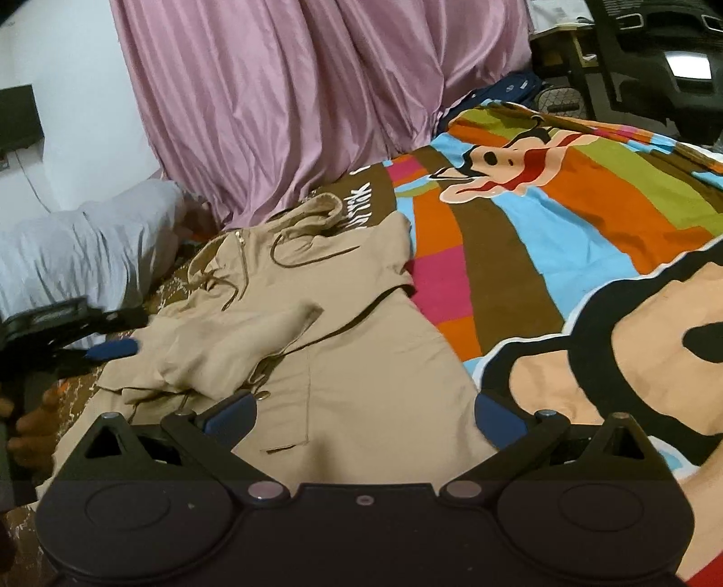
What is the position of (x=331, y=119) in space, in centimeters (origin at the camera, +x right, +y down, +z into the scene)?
(-11.9, -67.2, 104.2)

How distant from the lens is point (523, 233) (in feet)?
1.119

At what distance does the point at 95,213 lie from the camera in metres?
0.781

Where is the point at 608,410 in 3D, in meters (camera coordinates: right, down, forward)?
(0.130, 0.053, 0.141)

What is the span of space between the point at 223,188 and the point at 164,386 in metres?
1.053

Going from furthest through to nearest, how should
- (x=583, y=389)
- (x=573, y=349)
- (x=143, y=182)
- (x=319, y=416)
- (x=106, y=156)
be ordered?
(x=106, y=156)
(x=143, y=182)
(x=319, y=416)
(x=573, y=349)
(x=583, y=389)

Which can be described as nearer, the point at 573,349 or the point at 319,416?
the point at 573,349

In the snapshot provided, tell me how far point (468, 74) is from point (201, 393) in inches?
52.84

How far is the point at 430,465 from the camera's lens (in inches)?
6.03

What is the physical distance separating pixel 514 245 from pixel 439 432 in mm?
243

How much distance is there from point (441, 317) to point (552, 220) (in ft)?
0.649

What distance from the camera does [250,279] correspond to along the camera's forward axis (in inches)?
20.88

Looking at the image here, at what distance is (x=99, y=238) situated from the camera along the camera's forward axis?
73.3cm

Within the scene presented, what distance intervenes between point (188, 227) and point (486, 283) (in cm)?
130.0

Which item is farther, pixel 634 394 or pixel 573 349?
pixel 573 349

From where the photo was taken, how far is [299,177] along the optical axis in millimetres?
964

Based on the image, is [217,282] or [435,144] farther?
[435,144]

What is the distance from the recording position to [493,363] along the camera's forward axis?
208 mm

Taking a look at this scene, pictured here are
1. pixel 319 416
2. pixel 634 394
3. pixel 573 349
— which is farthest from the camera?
pixel 319 416

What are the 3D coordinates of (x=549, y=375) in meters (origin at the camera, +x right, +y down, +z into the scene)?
(0.111, 0.039, 0.180)

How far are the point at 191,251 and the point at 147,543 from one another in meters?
1.254

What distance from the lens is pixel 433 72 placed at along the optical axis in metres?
0.999

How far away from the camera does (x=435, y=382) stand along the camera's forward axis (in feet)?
0.660
